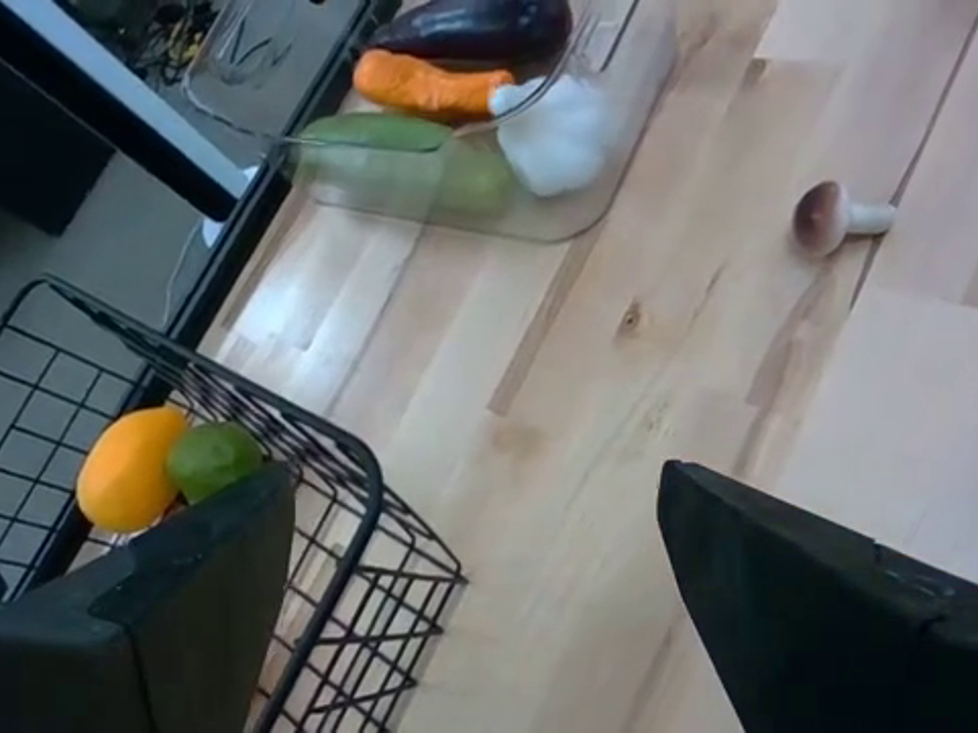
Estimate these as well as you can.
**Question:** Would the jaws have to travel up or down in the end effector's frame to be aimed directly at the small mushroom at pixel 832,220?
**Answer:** For pointing at the small mushroom at pixel 832,220, the required vertical shift in the gripper's own frame is up.

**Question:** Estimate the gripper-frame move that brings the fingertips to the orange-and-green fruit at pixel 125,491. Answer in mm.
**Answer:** Shift 178 mm left, 136 mm down and 231 mm forward.

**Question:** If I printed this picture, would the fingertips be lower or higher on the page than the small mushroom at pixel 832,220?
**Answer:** The fingertips are lower in the picture.

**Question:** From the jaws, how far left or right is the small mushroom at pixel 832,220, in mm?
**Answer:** Maybe 156 mm right.

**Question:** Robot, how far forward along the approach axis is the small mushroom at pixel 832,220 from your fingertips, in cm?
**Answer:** 17.3 cm.

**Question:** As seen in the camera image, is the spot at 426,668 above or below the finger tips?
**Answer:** The spot at 426,668 appears below the finger tips in the camera image.

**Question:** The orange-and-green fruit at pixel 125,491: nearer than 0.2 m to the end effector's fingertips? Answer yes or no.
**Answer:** No.

